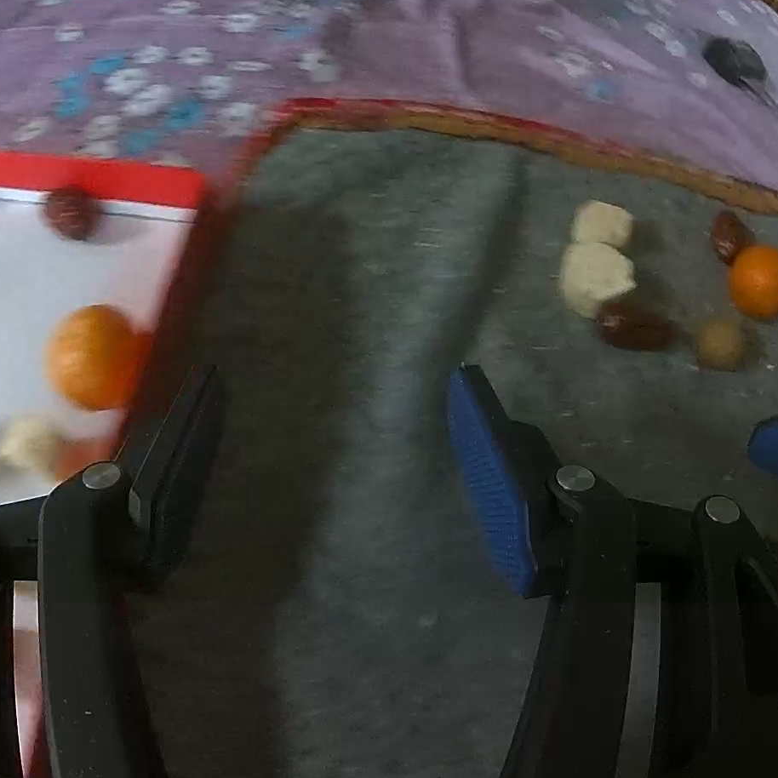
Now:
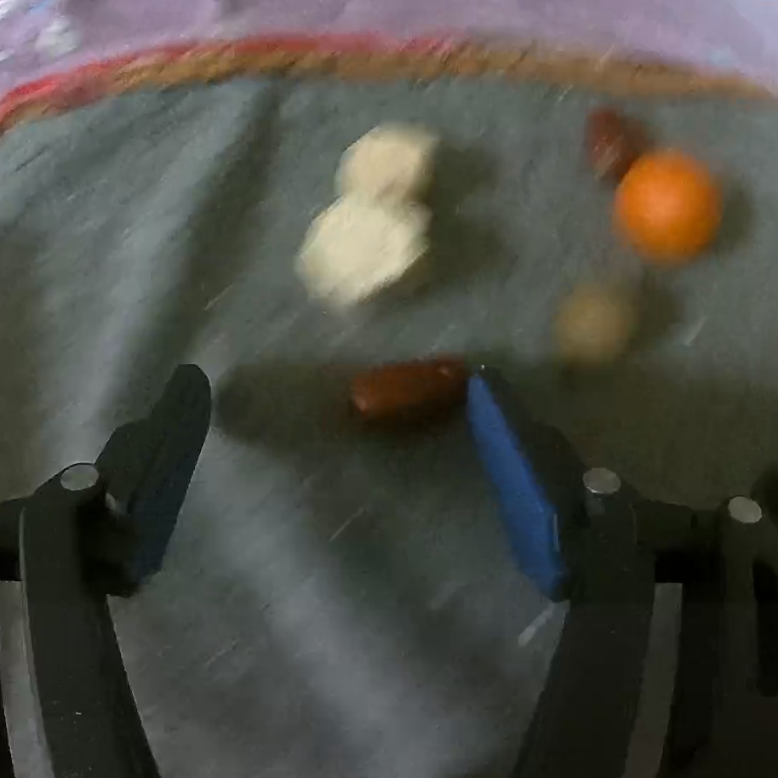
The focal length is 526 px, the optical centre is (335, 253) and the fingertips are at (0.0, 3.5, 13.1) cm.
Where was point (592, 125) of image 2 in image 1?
[716, 220]
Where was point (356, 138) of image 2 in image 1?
[579, 202]
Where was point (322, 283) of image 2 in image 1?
[569, 292]
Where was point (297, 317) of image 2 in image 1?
[554, 311]
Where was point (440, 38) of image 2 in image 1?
[625, 143]
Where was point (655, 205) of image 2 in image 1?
[751, 280]
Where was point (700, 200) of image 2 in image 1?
out of view
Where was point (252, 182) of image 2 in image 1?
[515, 216]
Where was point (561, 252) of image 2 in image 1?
[697, 301]
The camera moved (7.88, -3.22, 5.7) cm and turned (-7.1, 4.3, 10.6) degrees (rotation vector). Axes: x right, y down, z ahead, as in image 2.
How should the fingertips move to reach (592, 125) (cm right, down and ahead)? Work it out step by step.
In image 1: (716, 220)
Lens distortion: too large to triangulate
Depth by eye ≈ 16.0 cm
Right of the camera ≈ 8.7 cm
Down from the camera ≈ -4.3 cm
Offset = (right, down, depth) - fingertips = (8.7, -4.3, 16.0) - (0.0, 3.5, 13.1) = (8.7, -7.8, 2.9) cm
Between the fingers? no
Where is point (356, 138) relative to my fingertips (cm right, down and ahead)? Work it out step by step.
In image 1: (579, 202)
Lens distortion: too large to triangulate
Depth by eye ≈ 16.5 cm
Right of the camera = (x - centre x) × depth / focal length = (356 - 335) × 16.5 / 526 = 0.7 cm
Down from the camera = (y - centre y) × depth / focal length = (138 - 253) × 16.5 / 526 = -3.6 cm
Offset = (right, down, depth) - fingertips = (0.7, -3.6, 16.5) - (0.0, 3.5, 13.1) = (0.7, -7.1, 3.4) cm
Between the fingers? no
